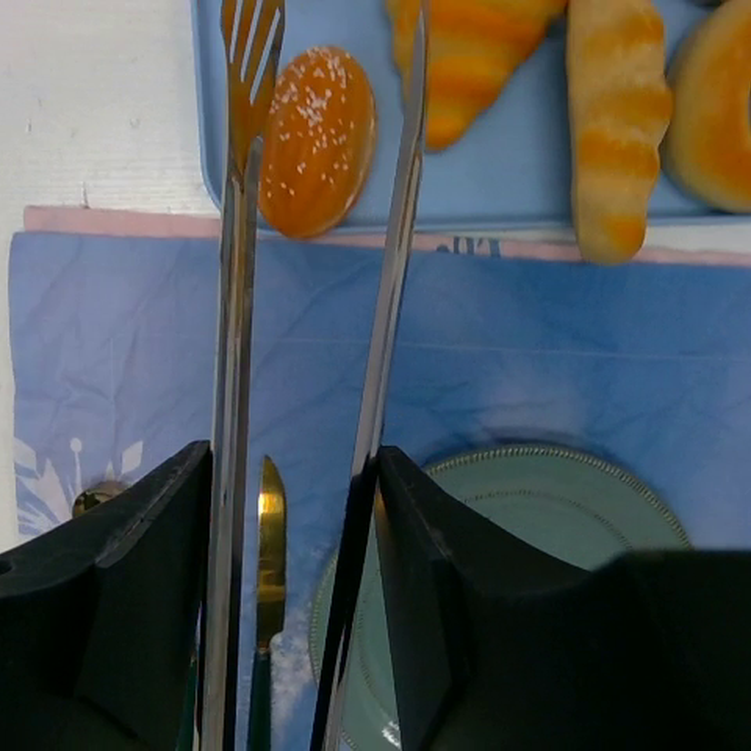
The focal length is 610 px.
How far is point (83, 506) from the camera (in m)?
0.319
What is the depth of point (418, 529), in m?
0.091
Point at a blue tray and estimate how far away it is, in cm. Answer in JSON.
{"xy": [513, 197], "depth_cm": 30.6}
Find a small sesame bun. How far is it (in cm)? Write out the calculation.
Position in the image: (315, 138)
Endpoints: (304, 238), (335, 48)
Apparent span = √((335 - 304)² + (238 - 48)²) = 193 px
Physical span ≈ 8.1 cm
Distance from the camera = focal length · physical span / apparent span = 610 · 8.1 / 193 = 25.6 cm
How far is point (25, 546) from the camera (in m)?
0.087
